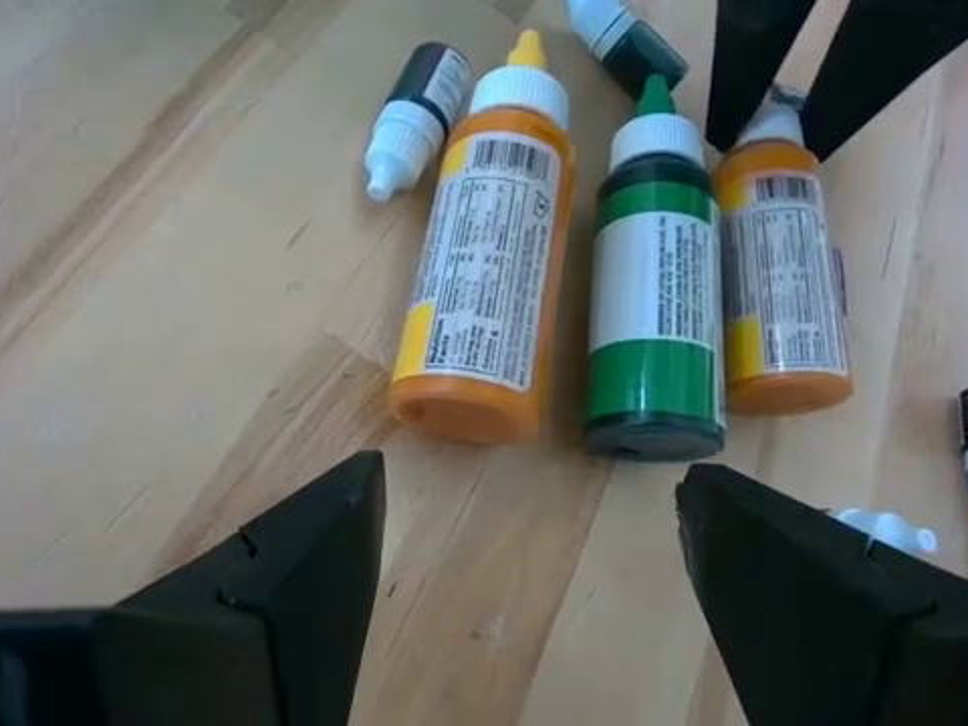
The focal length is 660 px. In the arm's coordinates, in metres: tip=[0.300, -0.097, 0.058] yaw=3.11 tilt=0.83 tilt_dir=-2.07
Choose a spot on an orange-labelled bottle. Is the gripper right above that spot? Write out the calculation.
Orange-labelled bottle: at (466, 392)
Going straight down, the gripper lands at: (422, 524)
Error right in the picture ≈ -0.003 m
Error up in the picture ≈ 0.023 m
Picture right, in the arm's axes = (cos(yaw), sin(yaw)) = (cos(3.11), sin(3.11)) = (-1.000, 0.032)
Picture up, in the arm's axes = (-sin(yaw), cos(yaw)) = (-0.032, -1.000)
Move = error right · picture right + error up · picture up = -0.003 · (-1.000, 0.032) + 0.023 · (-0.032, -1.000) = (0.002, -0.023) m
Target = tip + move = (0.300, -0.097) + (0.002, -0.023) = (0.302, -0.120) m
Distance to move = √(0.002² + (-0.023)²) = 0.023 m
Lined up (within 0.02 m)? 0.023 ≥ 0.02, so no
